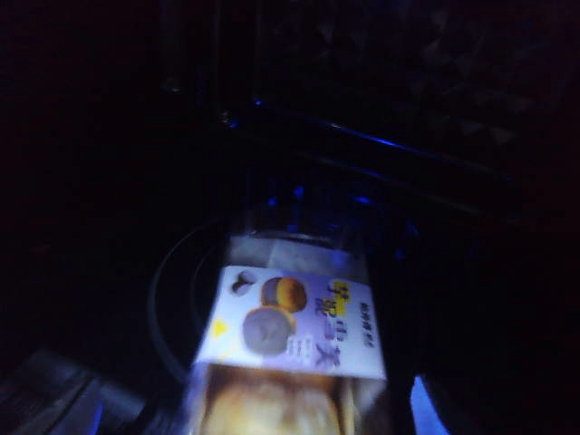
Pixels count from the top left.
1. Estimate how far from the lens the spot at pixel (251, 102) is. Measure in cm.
about 34.6 cm
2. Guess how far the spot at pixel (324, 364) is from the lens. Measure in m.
about 0.137 m
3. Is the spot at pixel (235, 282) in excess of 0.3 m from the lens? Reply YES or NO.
NO
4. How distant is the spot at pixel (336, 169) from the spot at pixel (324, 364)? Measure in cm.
about 20.0 cm
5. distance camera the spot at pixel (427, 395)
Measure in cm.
about 8.9 cm
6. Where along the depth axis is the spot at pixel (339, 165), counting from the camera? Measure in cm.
about 31.7 cm
